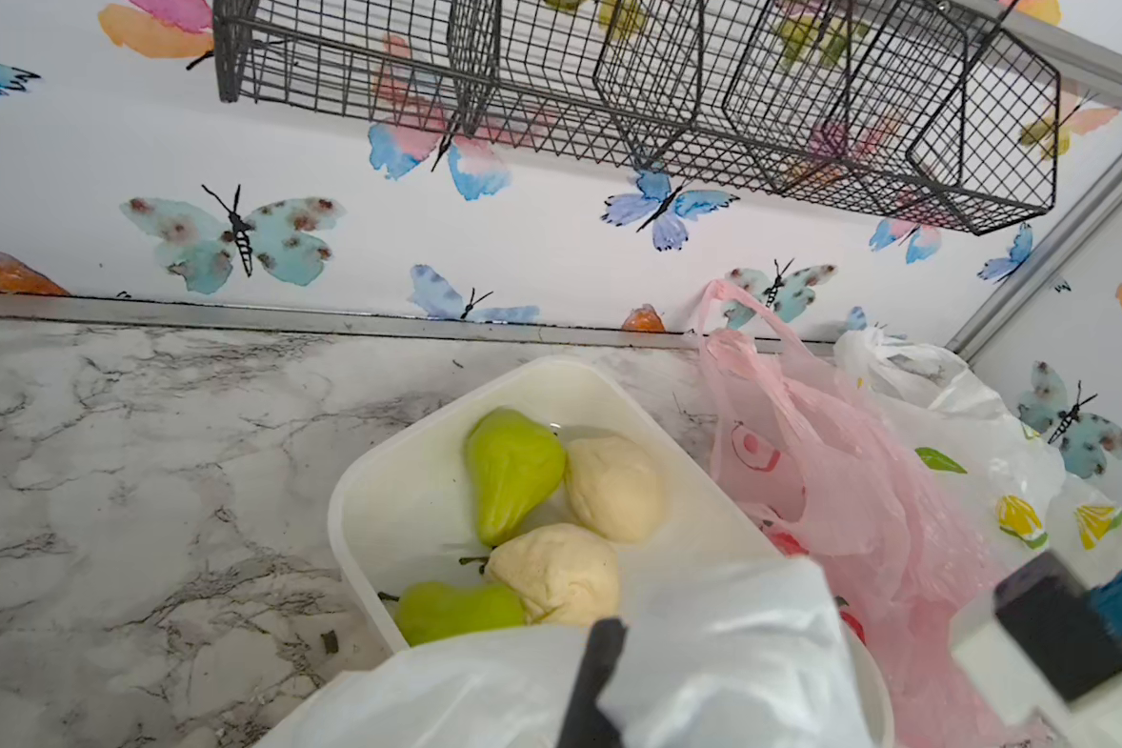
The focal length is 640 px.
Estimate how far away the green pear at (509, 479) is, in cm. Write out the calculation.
Physical span ≈ 6.8 cm
Edges: (467, 437), (536, 506)
Span in the image = √((536 - 467)² + (506 - 437)²) = 98 px
Distance from the camera = focal length × physical span / span in the image = 640 × 6.8 / 98 = 44.4 cm
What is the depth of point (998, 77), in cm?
61.3
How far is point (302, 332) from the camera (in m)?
0.56
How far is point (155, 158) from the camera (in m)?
0.46
